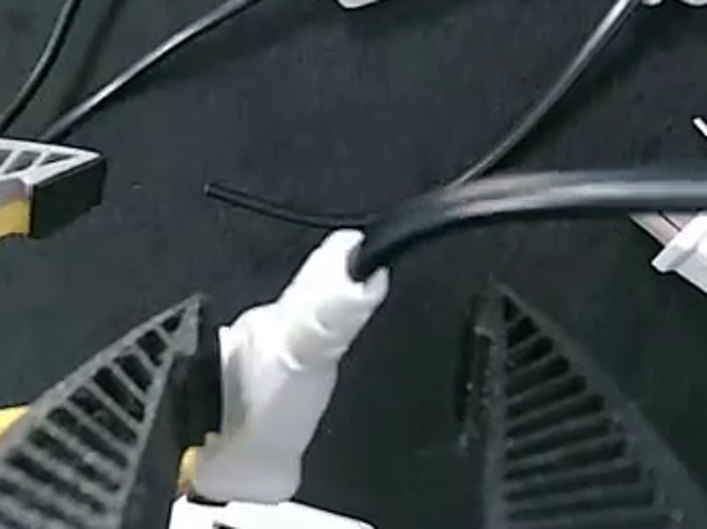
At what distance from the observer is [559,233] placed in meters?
0.221

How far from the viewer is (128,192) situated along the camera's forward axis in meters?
0.259

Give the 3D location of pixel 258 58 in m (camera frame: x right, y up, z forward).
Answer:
(-0.027, 0.059, 0.262)

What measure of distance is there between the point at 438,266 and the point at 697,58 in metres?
0.080

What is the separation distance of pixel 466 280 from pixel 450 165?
0.031m

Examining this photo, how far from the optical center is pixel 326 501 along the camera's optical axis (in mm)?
216

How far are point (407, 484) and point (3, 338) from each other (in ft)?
0.396

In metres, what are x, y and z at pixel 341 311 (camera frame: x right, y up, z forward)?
(-0.001, -0.005, 0.106)

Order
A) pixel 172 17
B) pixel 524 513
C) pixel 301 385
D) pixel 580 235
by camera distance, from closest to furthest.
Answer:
1. pixel 524 513
2. pixel 301 385
3. pixel 580 235
4. pixel 172 17

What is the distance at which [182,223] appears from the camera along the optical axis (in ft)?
0.823

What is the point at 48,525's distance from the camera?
89 mm

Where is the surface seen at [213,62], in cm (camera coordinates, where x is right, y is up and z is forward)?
(-4.1, 5.9, 26.6)

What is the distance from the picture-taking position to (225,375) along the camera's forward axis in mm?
123

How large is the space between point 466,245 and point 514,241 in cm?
1.1

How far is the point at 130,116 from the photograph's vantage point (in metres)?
0.268

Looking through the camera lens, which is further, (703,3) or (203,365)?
(703,3)

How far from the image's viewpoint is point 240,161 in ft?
0.827

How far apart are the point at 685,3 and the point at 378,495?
141 mm

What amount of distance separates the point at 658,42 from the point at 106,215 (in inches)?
6.03

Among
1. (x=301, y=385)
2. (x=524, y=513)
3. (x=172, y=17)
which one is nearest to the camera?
(x=524, y=513)

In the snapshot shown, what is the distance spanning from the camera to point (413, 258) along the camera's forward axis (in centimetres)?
23.0

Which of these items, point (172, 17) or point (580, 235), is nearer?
point (580, 235)

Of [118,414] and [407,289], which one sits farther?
[407,289]
